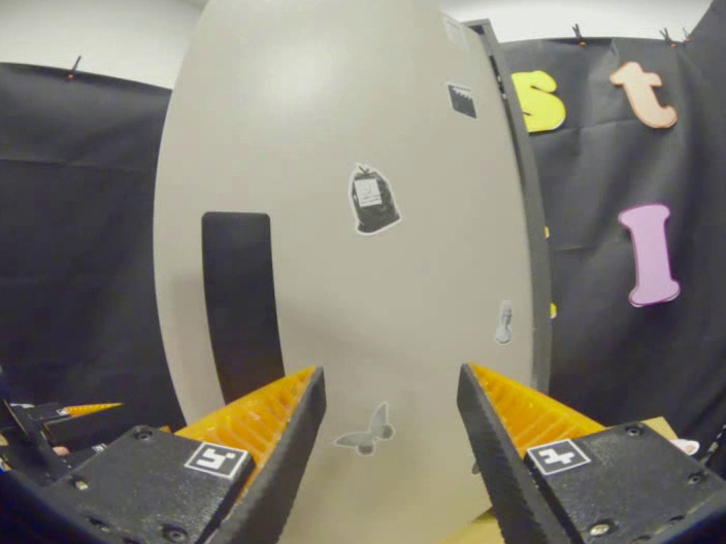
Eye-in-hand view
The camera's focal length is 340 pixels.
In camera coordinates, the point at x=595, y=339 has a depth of 69.1 centimetres.
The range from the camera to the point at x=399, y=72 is 24.6 centimetres.
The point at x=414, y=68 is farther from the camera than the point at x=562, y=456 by 19.1 centimetres.
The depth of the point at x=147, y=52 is 119.0 centimetres.
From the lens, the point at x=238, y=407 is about 11.2 centimetres away.
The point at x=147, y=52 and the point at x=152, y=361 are 183.4 centimetres apart.
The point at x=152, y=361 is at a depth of 83.6 centimetres.
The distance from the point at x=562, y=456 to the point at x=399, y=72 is 31.6 centimetres.
